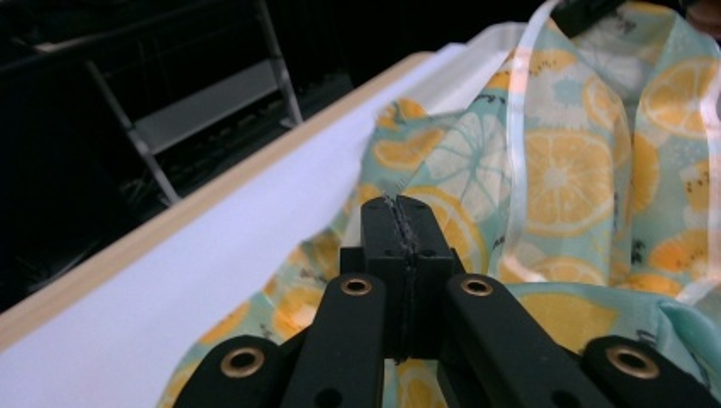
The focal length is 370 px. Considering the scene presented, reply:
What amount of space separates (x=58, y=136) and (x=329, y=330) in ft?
4.582

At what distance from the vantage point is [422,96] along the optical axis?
45.7 centimetres

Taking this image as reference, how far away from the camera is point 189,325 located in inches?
10.75

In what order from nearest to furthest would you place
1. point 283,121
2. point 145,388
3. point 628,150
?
point 628,150
point 145,388
point 283,121

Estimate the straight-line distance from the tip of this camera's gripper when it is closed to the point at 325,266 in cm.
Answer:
16.3

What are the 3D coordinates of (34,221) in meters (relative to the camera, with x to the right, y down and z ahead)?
(-1.139, 0.061, 1.280)

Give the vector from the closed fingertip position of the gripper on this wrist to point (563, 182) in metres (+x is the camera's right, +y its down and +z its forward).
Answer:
(0.086, -0.018, 0.059)

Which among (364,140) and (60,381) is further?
(364,140)

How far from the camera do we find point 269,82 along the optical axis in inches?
72.95

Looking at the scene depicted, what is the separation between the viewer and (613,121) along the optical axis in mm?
186

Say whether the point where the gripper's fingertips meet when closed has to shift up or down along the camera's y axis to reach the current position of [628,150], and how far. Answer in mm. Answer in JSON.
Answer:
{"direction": "up", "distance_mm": 35}

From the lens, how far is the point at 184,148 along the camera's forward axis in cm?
201.3

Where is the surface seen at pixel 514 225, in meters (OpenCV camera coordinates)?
(0.069, 0.009, 0.166)

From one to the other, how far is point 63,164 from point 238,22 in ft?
3.106

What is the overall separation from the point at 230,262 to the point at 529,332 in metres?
0.293

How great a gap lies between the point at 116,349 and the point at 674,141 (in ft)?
1.219

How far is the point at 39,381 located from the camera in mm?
259

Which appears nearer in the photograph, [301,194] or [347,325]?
[347,325]

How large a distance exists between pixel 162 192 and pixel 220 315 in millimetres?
1572

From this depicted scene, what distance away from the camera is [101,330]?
283 mm

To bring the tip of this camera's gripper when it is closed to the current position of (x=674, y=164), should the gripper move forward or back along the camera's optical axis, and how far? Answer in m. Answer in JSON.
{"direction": "forward", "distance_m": 0.067}

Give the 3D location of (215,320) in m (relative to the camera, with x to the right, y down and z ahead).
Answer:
(-0.108, 0.086, 0.273)

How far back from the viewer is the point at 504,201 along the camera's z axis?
6.50 inches

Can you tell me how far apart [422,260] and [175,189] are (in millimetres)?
1911

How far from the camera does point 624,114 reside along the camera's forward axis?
0.196 meters

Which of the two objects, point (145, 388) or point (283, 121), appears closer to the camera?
point (145, 388)

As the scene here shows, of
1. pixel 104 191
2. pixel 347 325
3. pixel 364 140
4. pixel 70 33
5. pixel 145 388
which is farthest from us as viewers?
pixel 104 191
